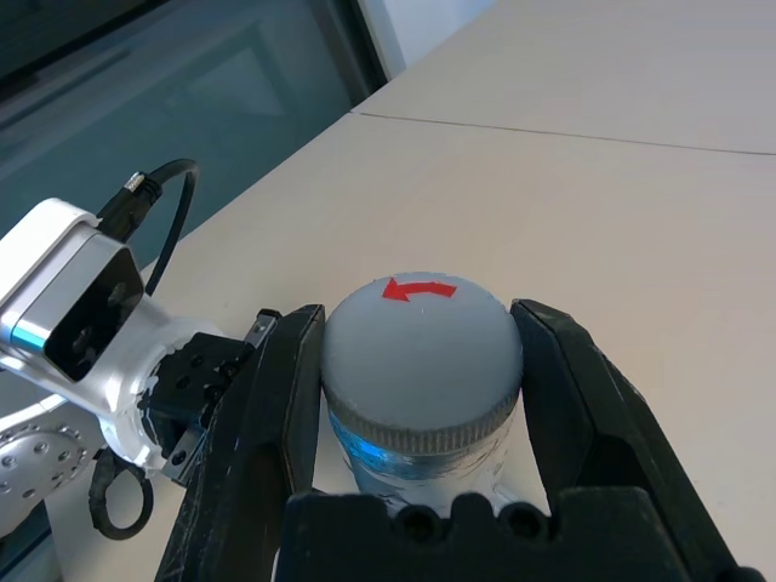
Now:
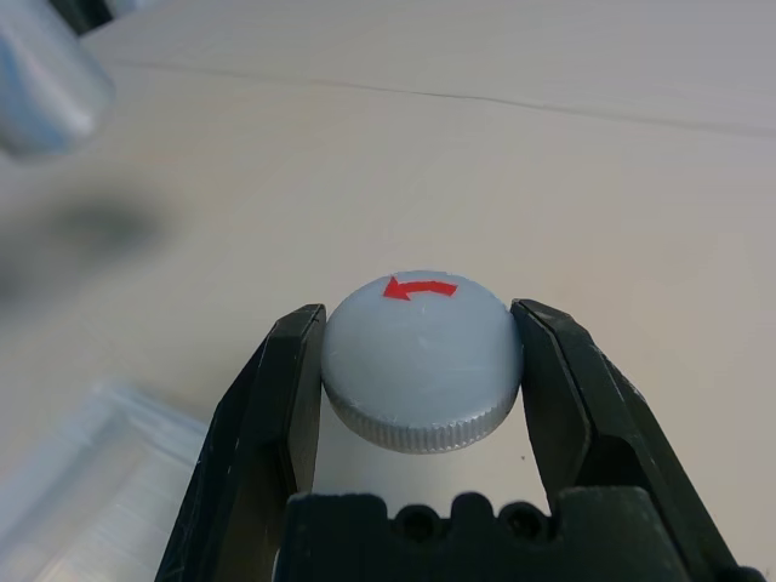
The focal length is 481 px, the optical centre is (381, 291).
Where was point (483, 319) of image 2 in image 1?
moved
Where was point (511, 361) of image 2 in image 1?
on the gripper
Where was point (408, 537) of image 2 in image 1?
on the gripper
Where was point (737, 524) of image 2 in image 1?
out of view
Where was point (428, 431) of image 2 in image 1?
moved
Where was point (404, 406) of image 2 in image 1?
moved
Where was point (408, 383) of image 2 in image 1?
moved
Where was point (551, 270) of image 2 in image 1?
out of view
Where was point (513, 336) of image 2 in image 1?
on the gripper
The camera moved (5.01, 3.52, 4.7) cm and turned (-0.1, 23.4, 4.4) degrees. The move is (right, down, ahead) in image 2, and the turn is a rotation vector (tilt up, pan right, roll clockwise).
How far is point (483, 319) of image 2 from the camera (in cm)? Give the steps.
Same point in image 1: it moved, so can't triangulate
Depth by eye ≈ 12.2 cm
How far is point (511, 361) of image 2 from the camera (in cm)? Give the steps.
Same point in image 1: it moves with the camera, so can't triangulate
Depth by eye ≈ 11.4 cm
